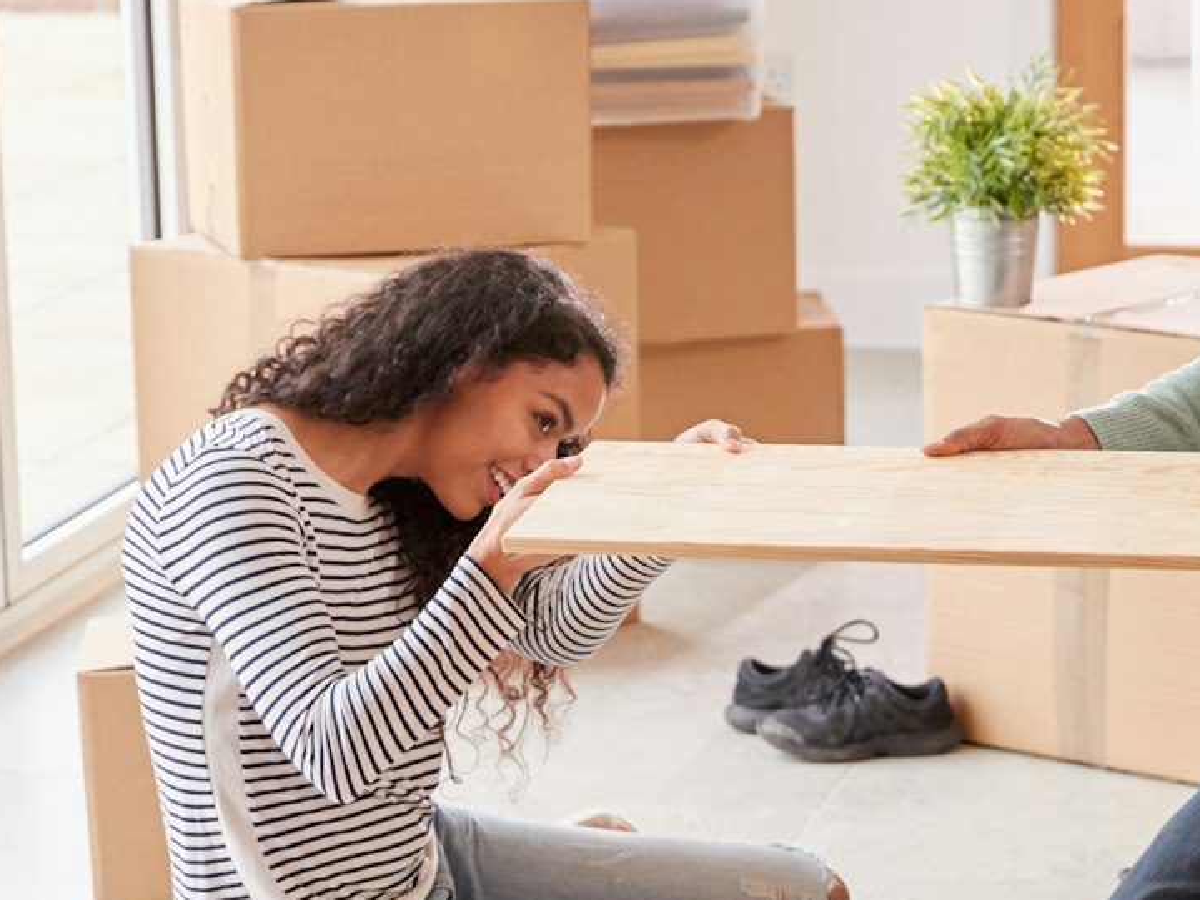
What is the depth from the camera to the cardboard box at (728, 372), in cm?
516.4
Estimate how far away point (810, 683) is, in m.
4.21
